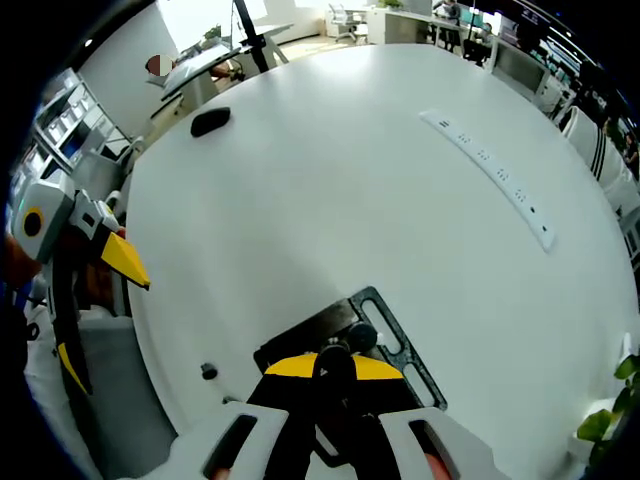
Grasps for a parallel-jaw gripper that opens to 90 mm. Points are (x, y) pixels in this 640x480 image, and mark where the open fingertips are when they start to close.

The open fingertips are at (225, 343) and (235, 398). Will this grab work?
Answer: No

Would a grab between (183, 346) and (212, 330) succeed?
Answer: No

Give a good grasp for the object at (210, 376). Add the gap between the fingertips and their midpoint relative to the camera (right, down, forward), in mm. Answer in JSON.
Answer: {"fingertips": [[200, 372], [223, 367]], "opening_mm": 38, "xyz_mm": [-130, 126, 182]}

